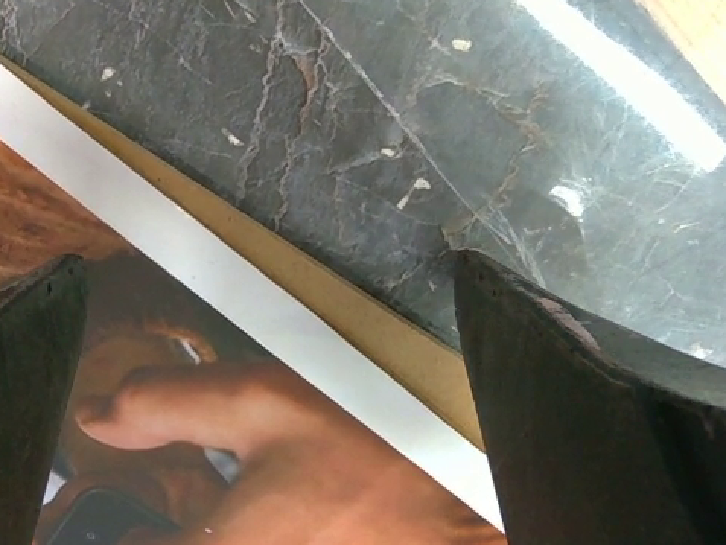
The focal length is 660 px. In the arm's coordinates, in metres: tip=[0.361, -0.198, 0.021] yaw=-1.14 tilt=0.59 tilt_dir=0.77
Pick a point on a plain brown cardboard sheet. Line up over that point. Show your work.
Plain brown cardboard sheet: pixel (420, 363)
Where the gripper would land: (274, 255)
Offset right in the picture ≈ 0.035 m
Offset up in the picture ≈ -0.026 m
Picture right, in the arm's axes = (cos(yaw), sin(yaw)) = (cos(-1.14), sin(-1.14)) = (0.418, -0.909)
Picture up, in the arm's axes = (-sin(yaw), cos(yaw)) = (0.909, 0.418)
Move = offset right × picture right + offset up × picture up = 0.035 × (0.418, -0.909) + (-0.026) × (0.909, 0.418) = (-0.009, -0.043) m
Target = tip + move = (0.361, -0.198) + (-0.009, -0.043) = (0.352, -0.241) m
Distance to move = √((-0.009)² + (-0.043)²) = 0.044 m
Lined up before moving (within 0.02 m)? 0.044 ≥ 0.02, so no
